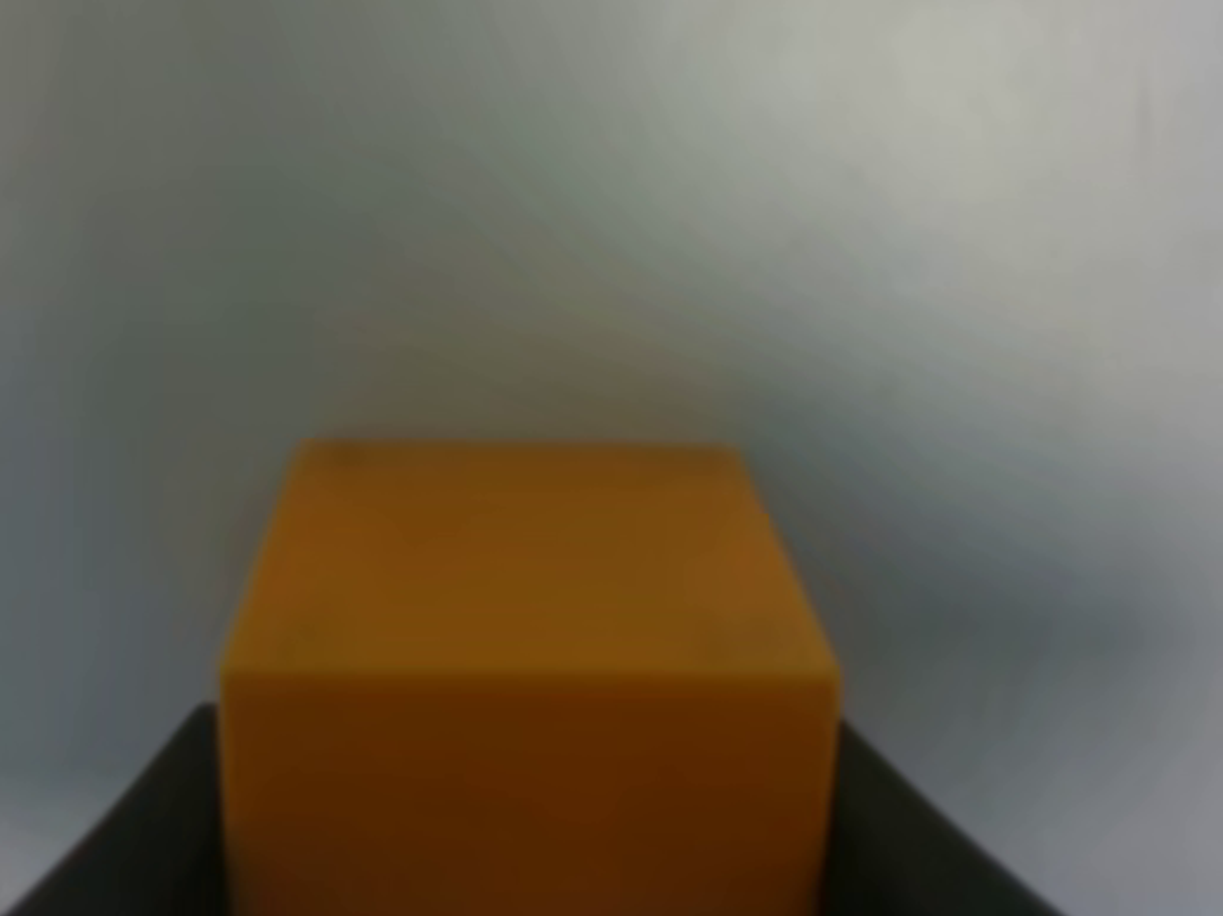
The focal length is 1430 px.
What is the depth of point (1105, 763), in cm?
14.0
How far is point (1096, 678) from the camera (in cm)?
13.7
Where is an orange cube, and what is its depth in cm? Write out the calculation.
Pixel: (526, 706)
Edges: (221, 704), (838, 704)
Apparent span = 838 − 221 = 617 px
True span ≈ 4.1 cm
Depth = focal length × true span ÷ apparent span = 1430 × 4.1 ÷ 617 = 9.5 cm
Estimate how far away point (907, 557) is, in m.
0.13
